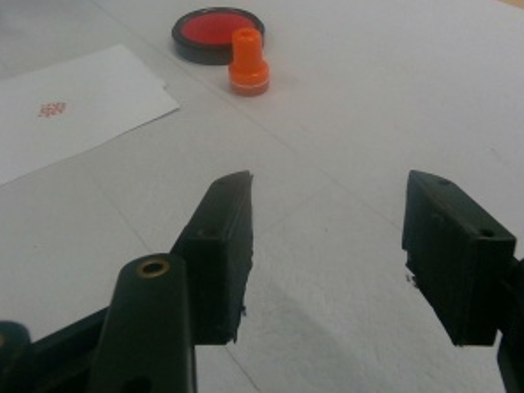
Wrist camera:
1. Before I pick it up, is the orange knob wider than 0.9 cm?
A. Yes B. No
A
2. What distance separates the orange knob at (246,69) from the paper at (2,128)?
A. 24.9 cm B. 14.7 cm
B
3. Tell me how long the orange knob is, end to end.
A. 3.9 cm B. 1.9 cm C. 2.7 cm
A
